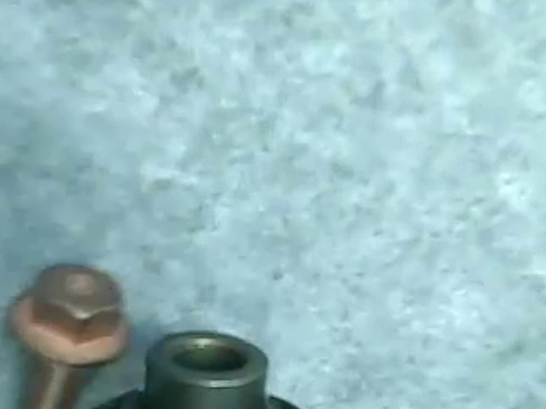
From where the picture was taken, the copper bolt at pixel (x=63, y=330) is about 0.12 meters away.
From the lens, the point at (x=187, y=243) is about 0.13 meters away.
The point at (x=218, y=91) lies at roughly 0.12 meters from the camera.
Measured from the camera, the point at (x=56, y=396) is 0.13 meters away.
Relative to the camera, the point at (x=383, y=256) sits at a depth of 0.13 meters.
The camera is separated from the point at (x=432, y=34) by 0.12 meters.
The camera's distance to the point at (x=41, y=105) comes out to 0.12 meters.
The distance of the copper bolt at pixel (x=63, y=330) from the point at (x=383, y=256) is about 0.05 meters.
